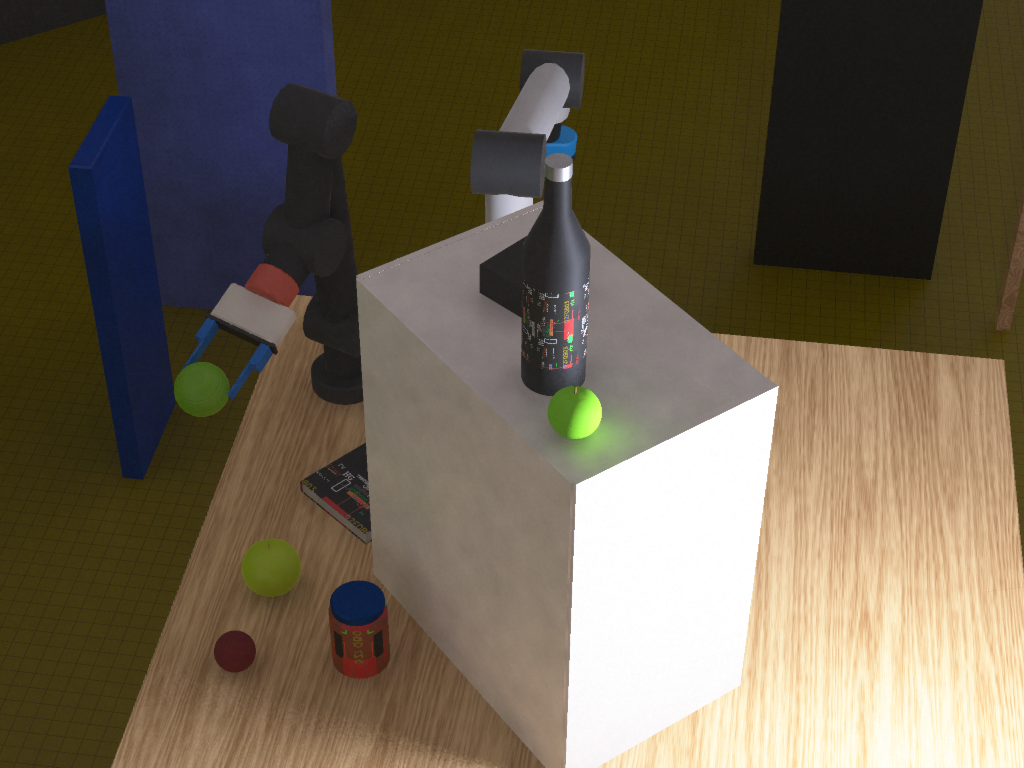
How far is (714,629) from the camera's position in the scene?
2421mm

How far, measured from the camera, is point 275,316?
8.771 feet

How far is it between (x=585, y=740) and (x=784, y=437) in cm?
73.6

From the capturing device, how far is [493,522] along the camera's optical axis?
7.493 feet

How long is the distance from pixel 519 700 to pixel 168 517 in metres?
1.828

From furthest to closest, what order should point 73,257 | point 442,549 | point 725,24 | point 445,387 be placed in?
point 725,24, point 73,257, point 442,549, point 445,387

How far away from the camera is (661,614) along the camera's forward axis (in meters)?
2.324

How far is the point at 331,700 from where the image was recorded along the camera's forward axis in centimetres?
252.0

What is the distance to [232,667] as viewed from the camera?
252.6 centimetres

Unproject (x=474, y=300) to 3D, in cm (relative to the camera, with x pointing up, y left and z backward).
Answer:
(10.3, 4.6, -232.2)

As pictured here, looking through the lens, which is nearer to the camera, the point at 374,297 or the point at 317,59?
the point at 374,297

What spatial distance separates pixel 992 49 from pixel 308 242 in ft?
11.471

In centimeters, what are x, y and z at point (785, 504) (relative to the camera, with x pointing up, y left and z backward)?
(-18.0, -40.9, -281.3)

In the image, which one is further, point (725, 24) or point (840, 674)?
point (725, 24)

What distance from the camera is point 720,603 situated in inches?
94.26

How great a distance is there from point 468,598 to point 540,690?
163 mm

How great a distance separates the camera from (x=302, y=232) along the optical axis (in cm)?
269.7
